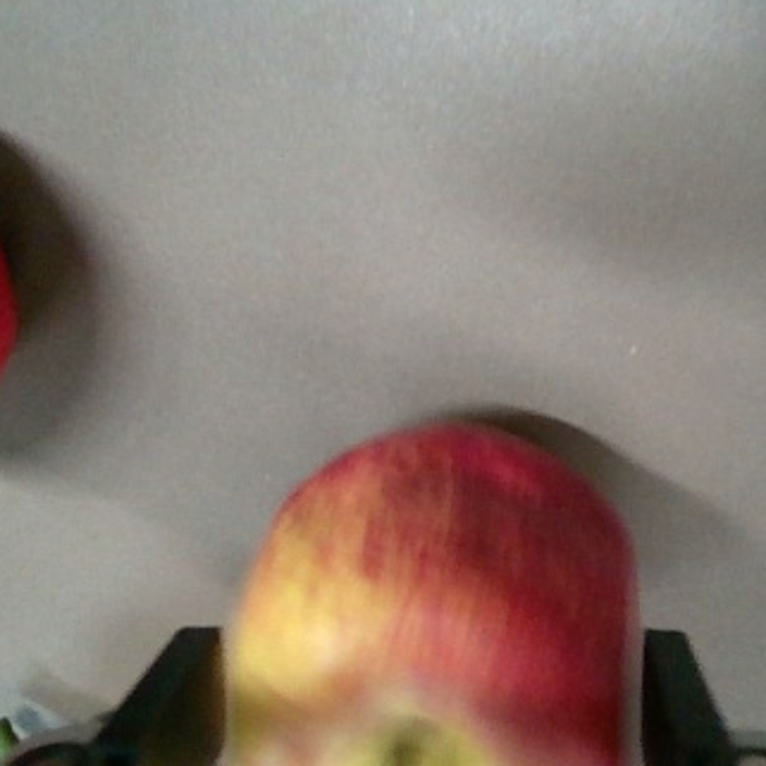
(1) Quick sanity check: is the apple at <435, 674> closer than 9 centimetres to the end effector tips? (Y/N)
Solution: Y
